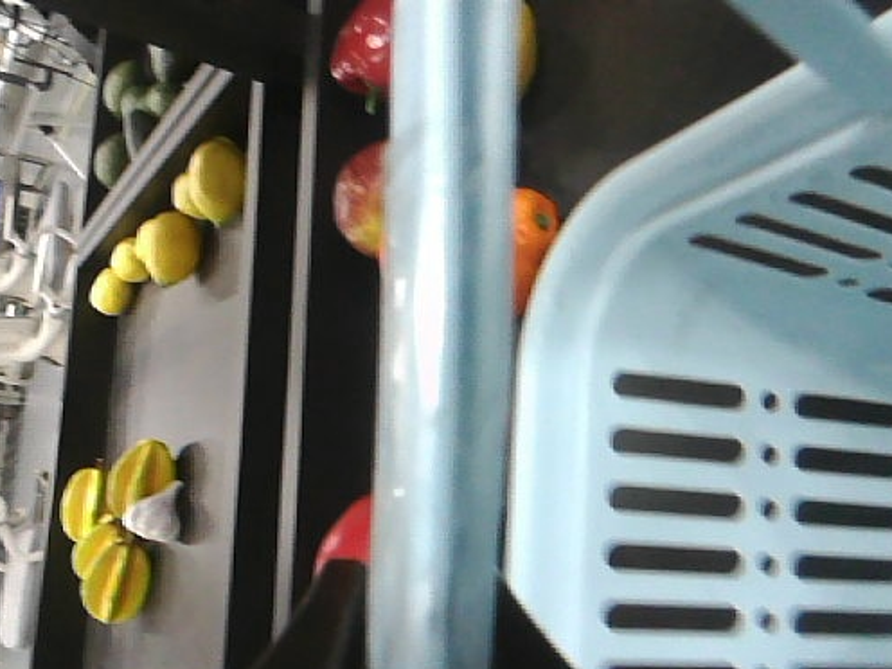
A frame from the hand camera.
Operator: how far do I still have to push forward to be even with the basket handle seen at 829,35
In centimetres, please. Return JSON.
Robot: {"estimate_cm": 5.9}
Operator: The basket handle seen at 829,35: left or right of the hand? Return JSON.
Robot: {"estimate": "right"}
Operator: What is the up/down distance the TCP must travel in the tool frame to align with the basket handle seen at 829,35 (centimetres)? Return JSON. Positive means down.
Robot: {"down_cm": -7.3}
